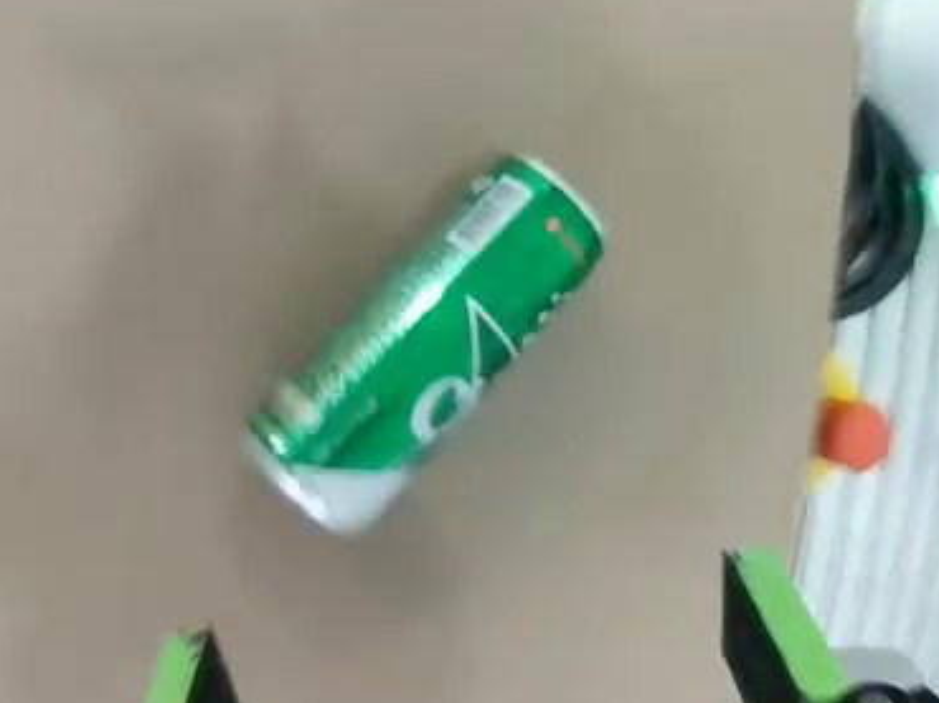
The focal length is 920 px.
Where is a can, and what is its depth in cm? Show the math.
Position in the image: (430, 338)
Opposite edges: (288, 497), (568, 185)
Span in the image = √((568 - 288)² + (497 - 185)²) = 419 px
True span ≈ 13.5 cm
Depth = focal length × true span / span in the image = 920 × 13.5 / 419 = 29.6 cm
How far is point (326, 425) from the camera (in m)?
0.281
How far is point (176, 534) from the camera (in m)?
0.315
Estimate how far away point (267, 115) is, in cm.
31.9
